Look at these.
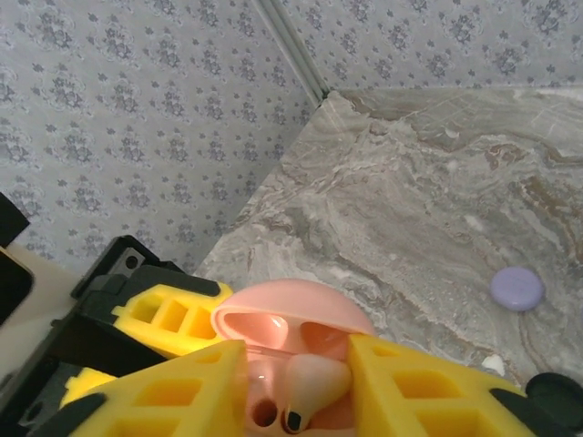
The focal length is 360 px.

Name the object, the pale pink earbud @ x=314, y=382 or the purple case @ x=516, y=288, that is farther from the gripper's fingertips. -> The purple case.
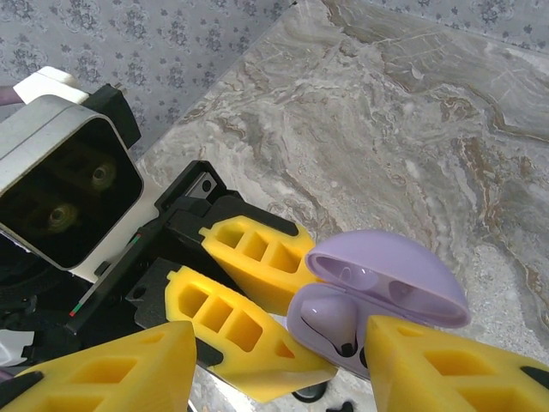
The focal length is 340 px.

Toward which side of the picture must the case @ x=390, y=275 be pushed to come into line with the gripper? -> Left.
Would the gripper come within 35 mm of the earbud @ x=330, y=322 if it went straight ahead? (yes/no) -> Yes.
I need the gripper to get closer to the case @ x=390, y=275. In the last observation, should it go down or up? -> Up.
